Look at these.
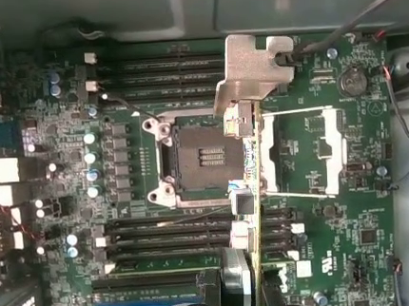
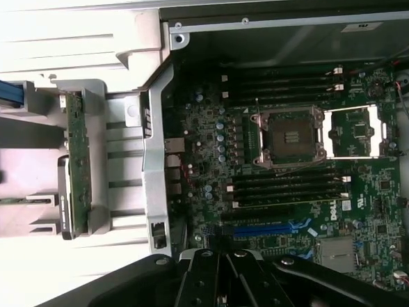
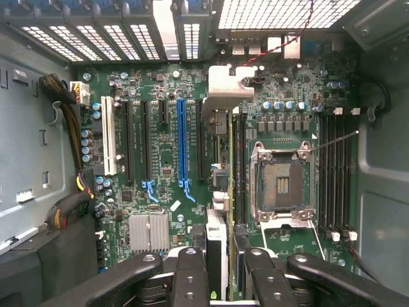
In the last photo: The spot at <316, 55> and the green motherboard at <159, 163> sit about 21.9 cm from each other.
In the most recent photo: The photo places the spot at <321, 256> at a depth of 30.4 cm.
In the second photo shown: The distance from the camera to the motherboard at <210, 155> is 35.3 cm.
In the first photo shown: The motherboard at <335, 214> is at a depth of 29.2 cm.
